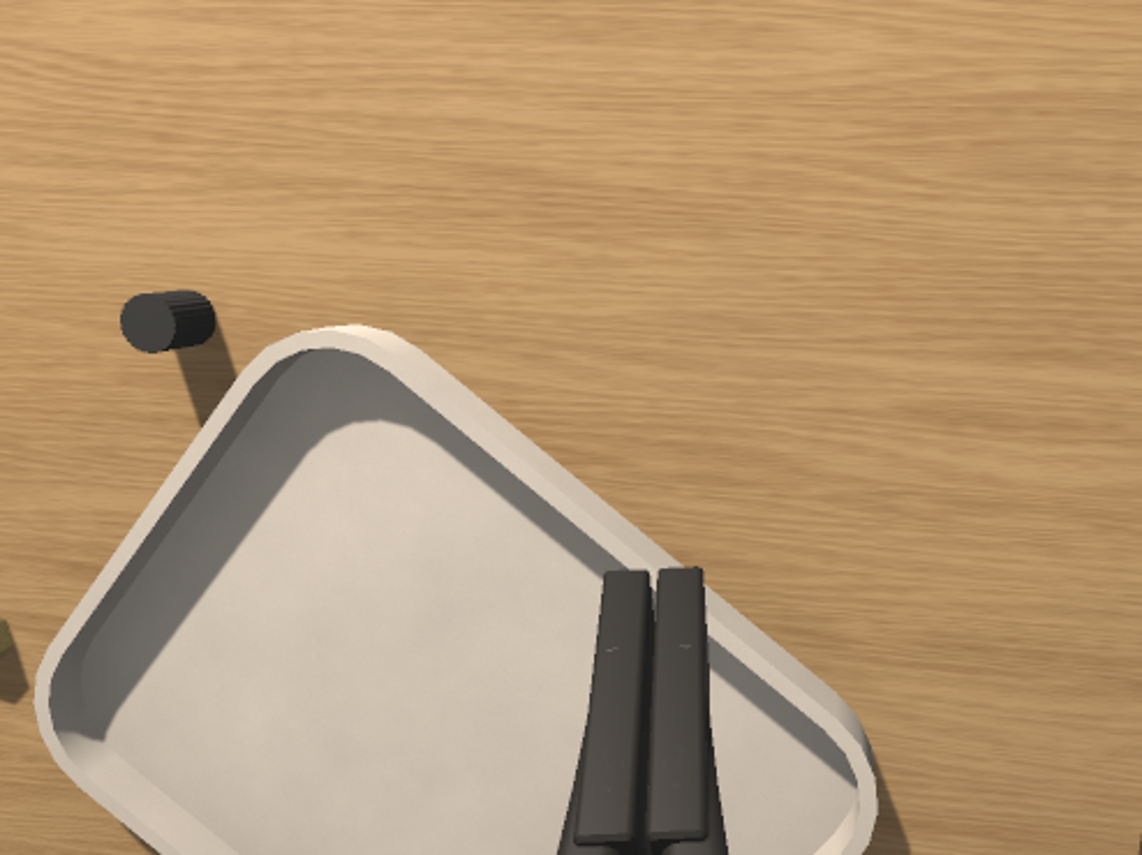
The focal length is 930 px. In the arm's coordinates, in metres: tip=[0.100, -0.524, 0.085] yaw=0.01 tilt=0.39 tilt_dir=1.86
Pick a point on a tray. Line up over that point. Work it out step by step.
Tray: at (403, 666)
Spot straight below the gripper: (743, 413)
Gap right in the picture ≈ -0.116 m
Gap up in the picture ≈ -0.081 m
Picture right, in the arm's axes = (cos(yaw), sin(yaw)) = (cos(0.01), sin(0.01)) = (1.000, 0.010)
Picture up, in the arm's axes = (-sin(yaw), cos(yaw)) = (-0.010, 1.000)
Move = gap right × picture right + gap up × picture up = -0.116 × (1.000, 0.010) + (-0.081) × (-0.010, 1.000) = (-0.115, -0.082) m
New position = tip + move = (0.100, -0.524) + (-0.115, -0.082) = (-0.015, -0.606) m
Distance to move = √((-0.115)² + (-0.082)²) = 0.141 m
Lined up before moving (within 0.02 m)? 0.141 ≥ 0.02, so no
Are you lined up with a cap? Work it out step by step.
Cap: at (167, 320)
Spot straight below the gripper: (743, 413)
Gap right in the picture ≈ -0.171 m
Gap up in the picture ≈ 0.038 m
Picture right, in the arm's axes = (cos(yaw), sin(yaw)) = (cos(0.01), sin(0.01)) = (1.000, 0.010)
Picture up, in the arm's axes = (-sin(yaw), cos(yaw)) = (-0.010, 1.000)
Move = gap right × picture right + gap up × picture up = -0.171 × (1.000, 0.010) + 0.038 × (-0.010, 1.000) = (-0.171, 0.036) m
New position = tip + move = (0.100, -0.524) + (-0.171, 0.036) = (-0.071, -0.488) m
Distance to move = √((-0.171)² + 0.036²) = 0.175 m
Lined up (within 0.02 m)? 0.175 ≥ 0.02, so no
